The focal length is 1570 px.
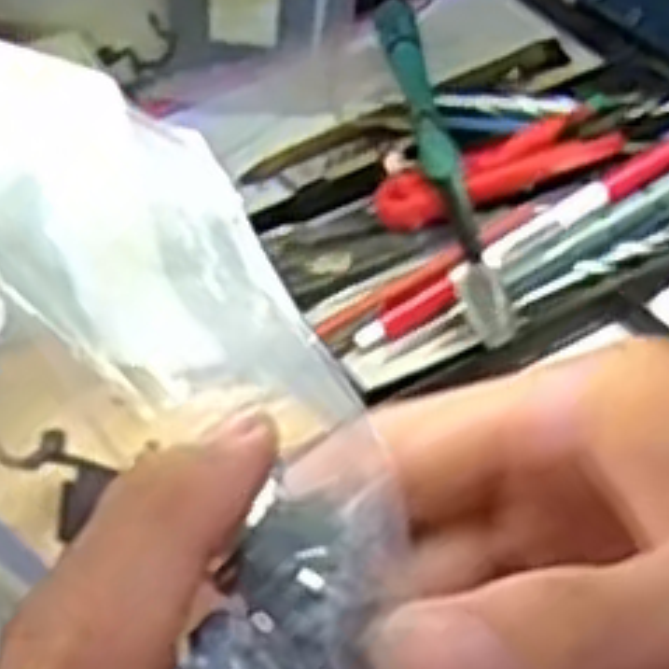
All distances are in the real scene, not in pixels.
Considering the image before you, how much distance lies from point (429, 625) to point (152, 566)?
45 mm

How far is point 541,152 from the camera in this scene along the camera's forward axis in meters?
0.526

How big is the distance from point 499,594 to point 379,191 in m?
0.323

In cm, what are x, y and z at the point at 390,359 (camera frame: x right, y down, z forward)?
(1.7, 0.8, 49.0)

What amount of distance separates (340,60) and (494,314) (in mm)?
163

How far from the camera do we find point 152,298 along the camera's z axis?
0.790ft

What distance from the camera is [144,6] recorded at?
56.5 centimetres

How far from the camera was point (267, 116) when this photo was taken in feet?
1.955

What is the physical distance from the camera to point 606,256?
1.671ft

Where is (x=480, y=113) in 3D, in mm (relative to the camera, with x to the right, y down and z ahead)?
(51, -76, 554)

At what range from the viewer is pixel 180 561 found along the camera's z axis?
188 millimetres

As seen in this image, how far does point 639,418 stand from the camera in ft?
0.813

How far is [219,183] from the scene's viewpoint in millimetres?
272

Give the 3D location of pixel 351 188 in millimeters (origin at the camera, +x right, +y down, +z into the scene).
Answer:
(6, -49, 541)

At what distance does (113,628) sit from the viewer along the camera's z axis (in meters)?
0.178
